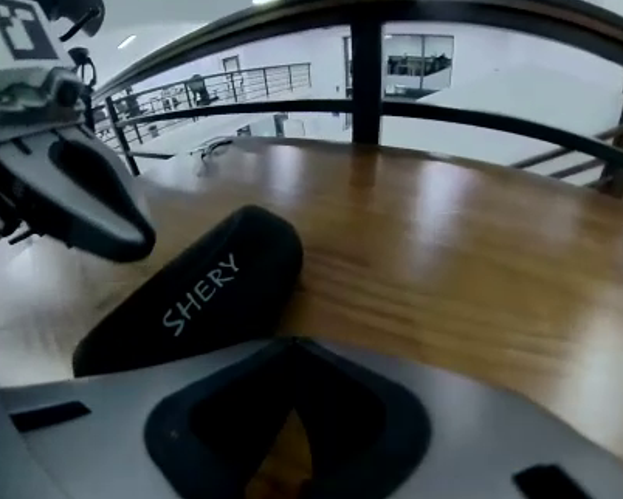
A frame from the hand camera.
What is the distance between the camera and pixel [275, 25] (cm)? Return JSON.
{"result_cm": 35.4}
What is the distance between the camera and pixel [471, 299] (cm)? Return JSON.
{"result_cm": 15.9}
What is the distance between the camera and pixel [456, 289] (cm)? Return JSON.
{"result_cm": 16.7}
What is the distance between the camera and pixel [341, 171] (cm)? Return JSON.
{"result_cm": 31.2}
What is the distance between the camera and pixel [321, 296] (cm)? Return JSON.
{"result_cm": 17.1}
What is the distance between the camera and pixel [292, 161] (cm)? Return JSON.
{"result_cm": 34.2}
